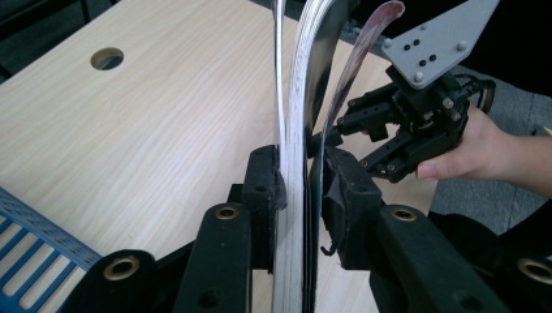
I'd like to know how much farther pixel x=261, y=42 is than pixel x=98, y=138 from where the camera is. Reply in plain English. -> The distance from the camera to pixel x=261, y=42 minus the distance to pixel x=98, y=138 comes out to 102 mm.
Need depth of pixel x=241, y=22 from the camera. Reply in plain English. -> As far as I can tell, pixel x=241, y=22 is 497 mm from the camera.
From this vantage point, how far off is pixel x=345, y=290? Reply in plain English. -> As far as I can tell, pixel x=345, y=290 is 307 mm from the camera.
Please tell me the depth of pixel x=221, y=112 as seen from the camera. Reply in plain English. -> Relative to the camera, pixel x=221, y=112 sits at a depth of 406 mm.
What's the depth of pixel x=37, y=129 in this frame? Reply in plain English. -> The z-distance from the camera to pixel x=37, y=129 is 376 mm.
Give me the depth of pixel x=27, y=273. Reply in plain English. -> The photo places pixel x=27, y=273 at a depth of 296 mm.
